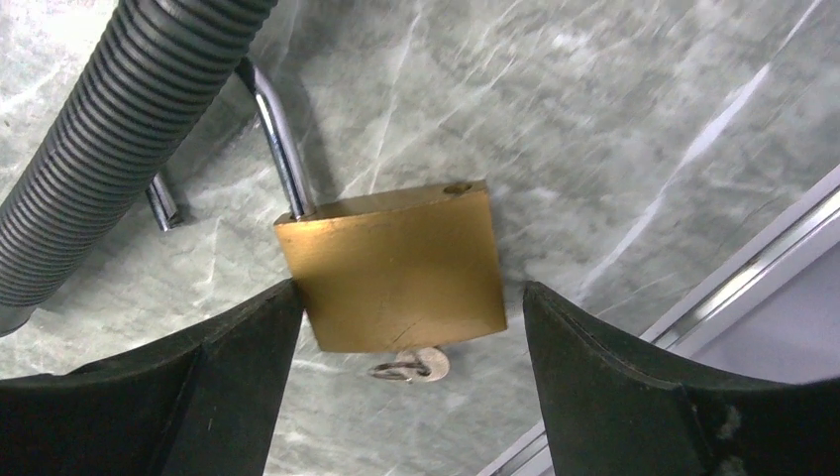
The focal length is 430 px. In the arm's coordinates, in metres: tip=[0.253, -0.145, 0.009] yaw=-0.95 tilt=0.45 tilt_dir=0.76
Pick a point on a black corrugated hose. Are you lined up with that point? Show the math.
Black corrugated hose: pixel (170, 50)
Where the gripper would land: (411, 290)
Gap right in the image ≈ -0.047 m
Gap up in the image ≈ 0.078 m
Image right, in the arm's axes = (cos(yaw), sin(yaw)) = (cos(-0.95), sin(-0.95)) = (0.582, -0.813)
Image up, in the arm's axes = (-sin(yaw), cos(yaw)) = (0.813, 0.582)
Move = gap right × image right + gap up × image up = -0.047 × (0.582, -0.813) + 0.078 × (0.813, 0.582) = (0.036, 0.084) m
Goal = tip + move = (0.253, -0.145) + (0.036, 0.084) = (0.289, -0.061) m
Length of the move = √(0.036² + 0.084²) = 0.091 m
Lined up (within 0.02 m)? 0.091 ≥ 0.02, so no
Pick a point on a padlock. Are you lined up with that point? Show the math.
Padlock: pixel (392, 257)
Where the gripper would land: (411, 290)
Gap right in the image ≈ -0.004 m
Gap up in the image ≈ 0.019 m
Image right, in the arm's axes = (cos(yaw), sin(yaw)) = (cos(-0.95), sin(-0.95)) = (0.582, -0.813)
Image up, in the arm's axes = (-sin(yaw), cos(yaw)) = (0.813, 0.582)
Move = gap right × image right + gap up × image up = -0.004 × (0.582, -0.813) + 0.019 × (0.813, 0.582) = (0.013, 0.014) m
Goal = tip + move = (0.253, -0.145) + (0.013, 0.014) = (0.266, -0.131) m
Length of the move = √(0.013² + 0.014²) = 0.019 m
Lined up (within 0.02 m)? 0.019 < 0.02, so yes
